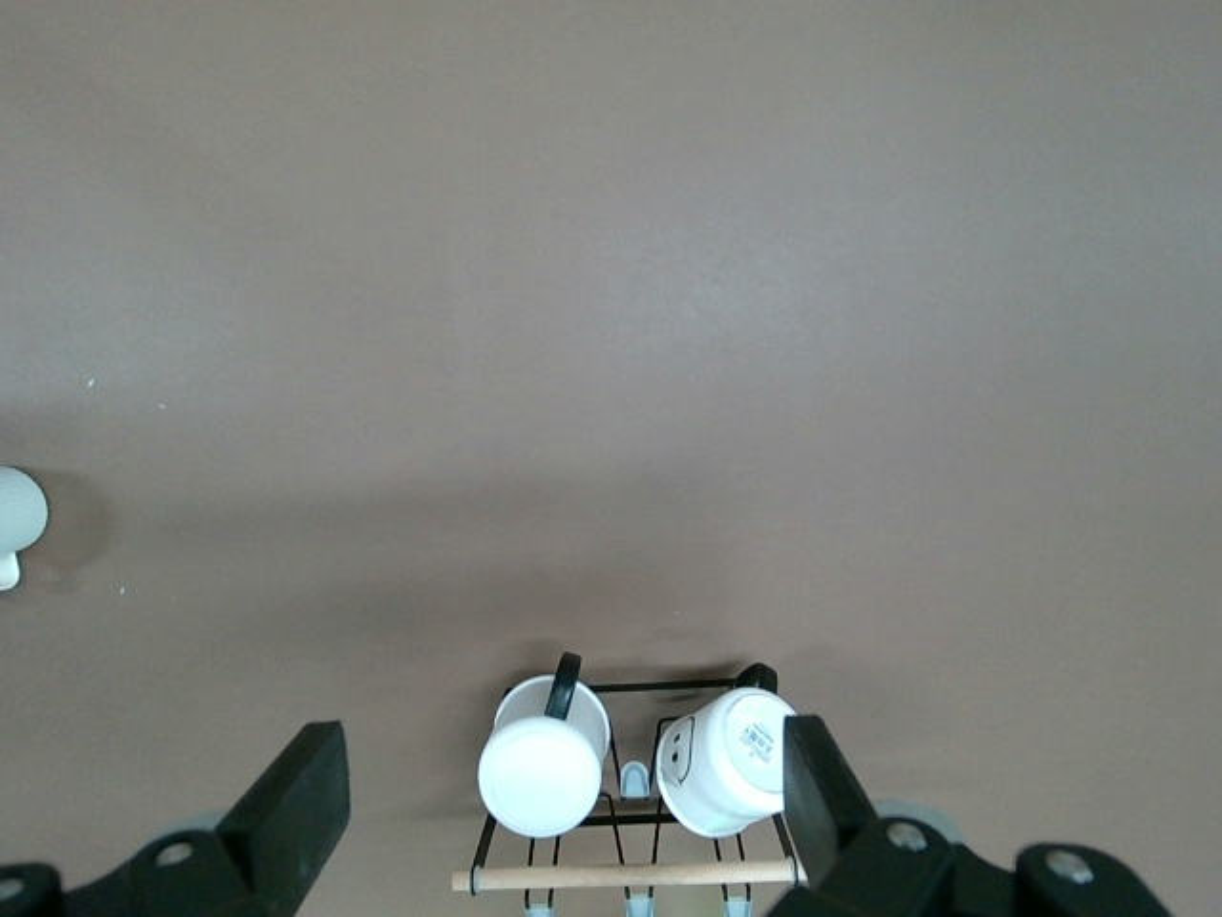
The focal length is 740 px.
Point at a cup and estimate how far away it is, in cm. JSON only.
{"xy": [545, 753], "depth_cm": 50.9}
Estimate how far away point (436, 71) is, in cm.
59.1
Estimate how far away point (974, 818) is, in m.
0.679
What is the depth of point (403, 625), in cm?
65.8
